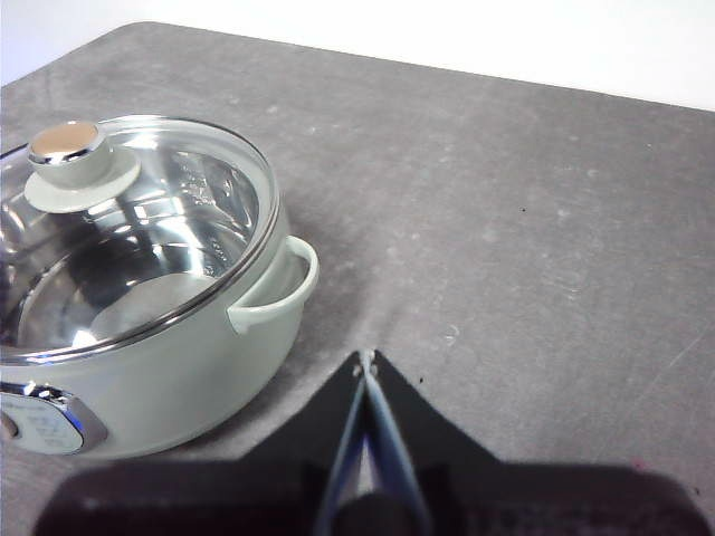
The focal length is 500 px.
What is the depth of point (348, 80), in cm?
74.9
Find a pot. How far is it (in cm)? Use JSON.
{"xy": [168, 367], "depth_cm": 29.5}
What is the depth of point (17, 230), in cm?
38.9
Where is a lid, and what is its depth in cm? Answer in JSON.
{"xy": [133, 225], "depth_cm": 43.8}
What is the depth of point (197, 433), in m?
0.35
